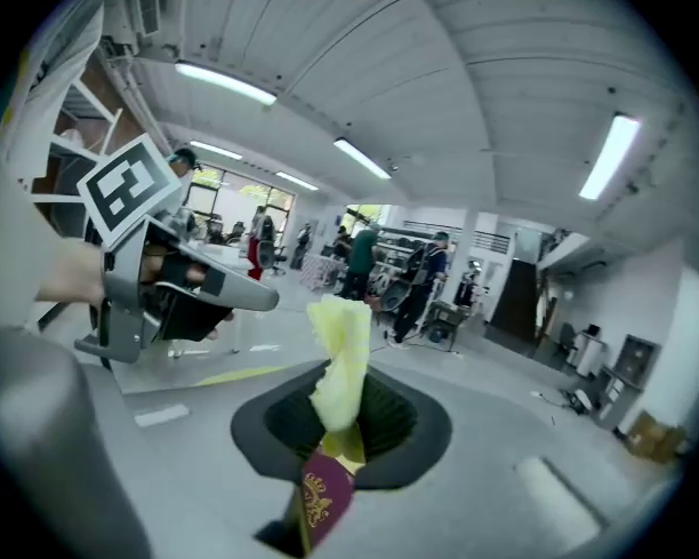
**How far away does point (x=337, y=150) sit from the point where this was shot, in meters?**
2.64 metres

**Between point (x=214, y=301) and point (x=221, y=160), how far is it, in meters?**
5.52 metres

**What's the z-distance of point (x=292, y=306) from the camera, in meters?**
2.61 metres

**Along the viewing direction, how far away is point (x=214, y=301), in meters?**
0.12 metres

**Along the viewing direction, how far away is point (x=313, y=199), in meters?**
5.16 metres

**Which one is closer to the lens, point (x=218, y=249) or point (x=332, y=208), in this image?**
Point (x=218, y=249)

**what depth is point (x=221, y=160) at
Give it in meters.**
3.28 metres

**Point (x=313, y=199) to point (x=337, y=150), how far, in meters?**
2.70 metres

